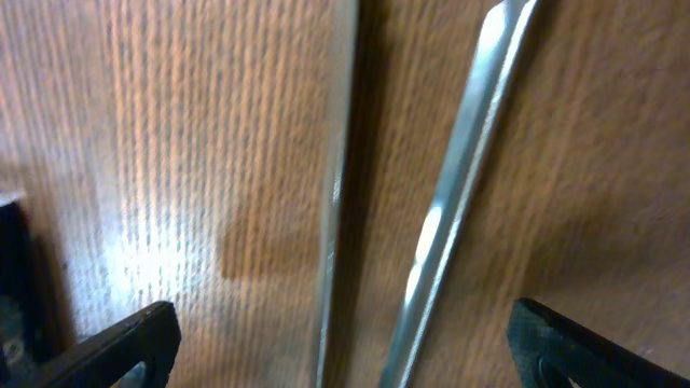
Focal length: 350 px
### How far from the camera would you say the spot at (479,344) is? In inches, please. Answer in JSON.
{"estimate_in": 4.3}

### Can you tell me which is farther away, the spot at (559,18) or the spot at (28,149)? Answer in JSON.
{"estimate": "spot at (28,149)"}

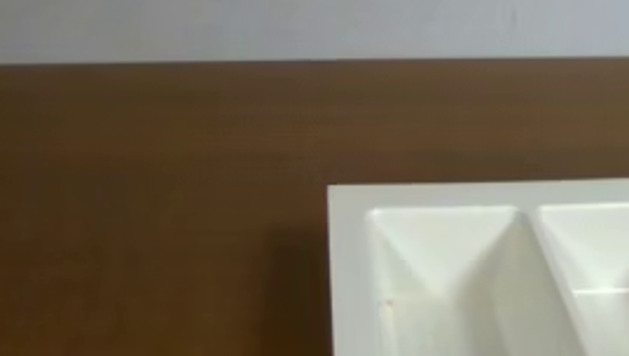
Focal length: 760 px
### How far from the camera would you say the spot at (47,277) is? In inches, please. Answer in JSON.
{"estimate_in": 15.6}

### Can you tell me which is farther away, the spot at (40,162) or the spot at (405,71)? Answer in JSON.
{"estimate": "spot at (405,71)"}

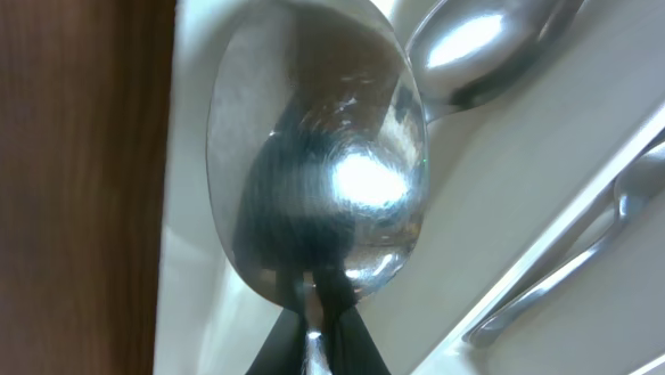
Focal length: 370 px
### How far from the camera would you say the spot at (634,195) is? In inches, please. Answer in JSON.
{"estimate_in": 6.7}

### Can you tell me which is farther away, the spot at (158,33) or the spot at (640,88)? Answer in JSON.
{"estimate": "spot at (158,33)"}

